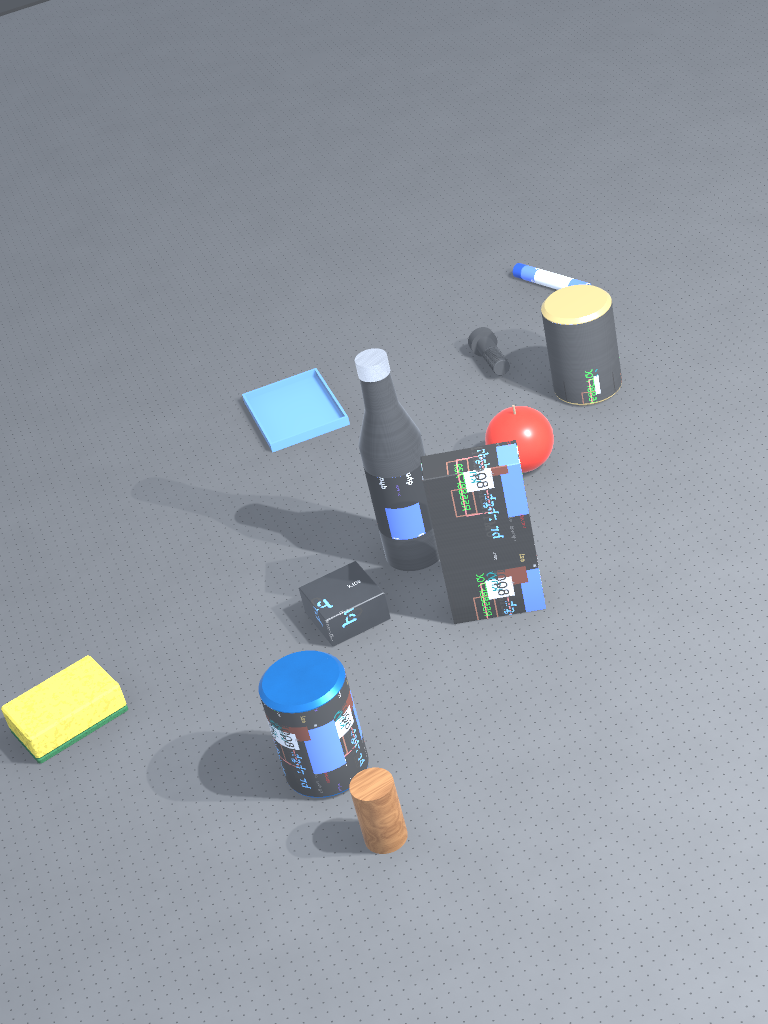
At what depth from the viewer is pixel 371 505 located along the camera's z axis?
185.3 centimetres

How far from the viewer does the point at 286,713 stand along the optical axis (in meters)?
1.47

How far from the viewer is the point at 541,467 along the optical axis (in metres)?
1.85

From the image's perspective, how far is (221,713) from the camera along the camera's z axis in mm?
1646

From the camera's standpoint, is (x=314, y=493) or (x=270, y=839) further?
(x=314, y=493)

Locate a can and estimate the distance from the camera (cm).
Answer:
[313, 723], 148.0 cm

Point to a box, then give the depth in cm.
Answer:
(344, 603), 168.3 cm

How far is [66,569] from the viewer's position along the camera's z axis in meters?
1.86

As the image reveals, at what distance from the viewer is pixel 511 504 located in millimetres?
1599

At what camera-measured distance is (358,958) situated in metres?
1.39

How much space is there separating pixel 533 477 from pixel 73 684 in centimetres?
51.2

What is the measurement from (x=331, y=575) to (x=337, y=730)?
10.05 inches

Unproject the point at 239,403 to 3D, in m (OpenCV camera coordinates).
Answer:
(-0.165, -0.124, 2.053)

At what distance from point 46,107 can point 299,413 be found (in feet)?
3.54

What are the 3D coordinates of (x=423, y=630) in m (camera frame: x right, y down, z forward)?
(0.037, 0.111, 1.684)

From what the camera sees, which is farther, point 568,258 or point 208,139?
point 208,139

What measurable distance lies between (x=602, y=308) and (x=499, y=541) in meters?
0.36

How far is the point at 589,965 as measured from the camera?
134.8cm
